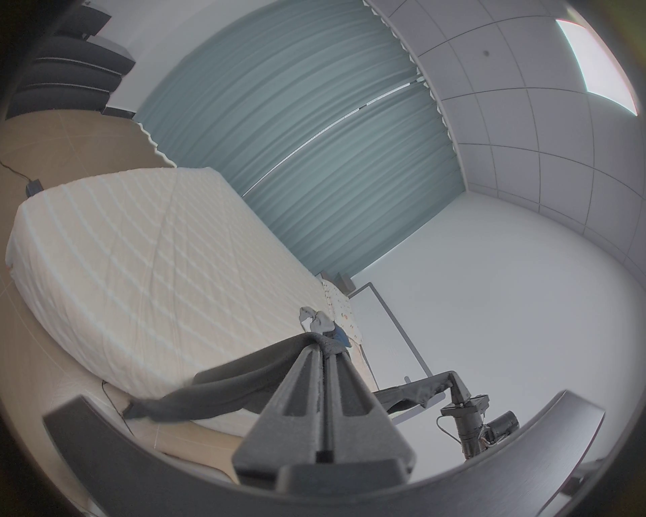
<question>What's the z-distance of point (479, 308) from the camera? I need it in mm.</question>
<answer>roughly 1095 mm</answer>
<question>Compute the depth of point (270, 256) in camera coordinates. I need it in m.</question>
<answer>roughly 1.199 m</answer>
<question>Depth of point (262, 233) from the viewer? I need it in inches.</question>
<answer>roughly 52.9 in</answer>
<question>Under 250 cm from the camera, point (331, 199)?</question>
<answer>yes</answer>
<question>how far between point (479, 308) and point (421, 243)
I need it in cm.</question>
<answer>roughly 111.2 cm</answer>
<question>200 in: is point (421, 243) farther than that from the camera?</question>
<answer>no</answer>
